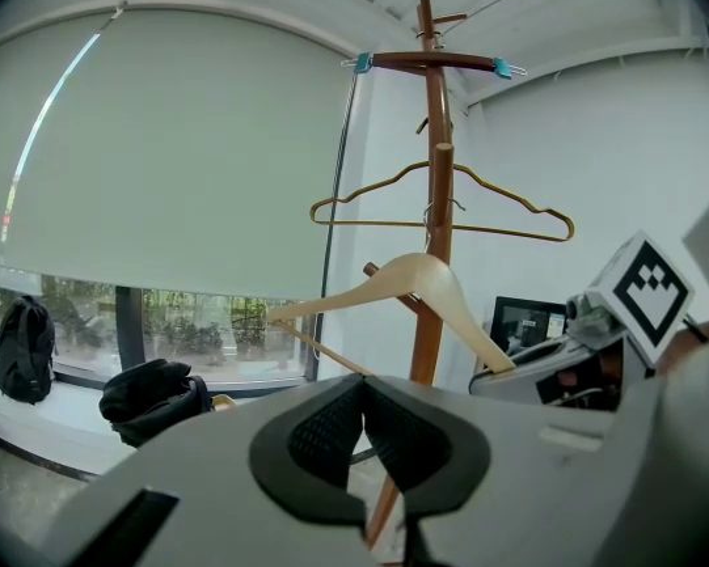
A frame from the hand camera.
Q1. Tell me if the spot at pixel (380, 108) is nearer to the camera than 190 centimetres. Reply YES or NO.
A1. YES

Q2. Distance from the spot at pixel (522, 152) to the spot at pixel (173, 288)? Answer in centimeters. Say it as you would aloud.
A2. Two hundred eighteen centimetres

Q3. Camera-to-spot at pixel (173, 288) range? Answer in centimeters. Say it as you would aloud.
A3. Sixty-two centimetres

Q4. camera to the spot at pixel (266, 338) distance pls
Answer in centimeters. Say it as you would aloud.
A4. One hundred one centimetres

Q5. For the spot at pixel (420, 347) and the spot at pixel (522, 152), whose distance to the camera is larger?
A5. The spot at pixel (522, 152)

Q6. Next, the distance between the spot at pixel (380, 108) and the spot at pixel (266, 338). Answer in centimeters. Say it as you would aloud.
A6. One hundred thirty-seven centimetres

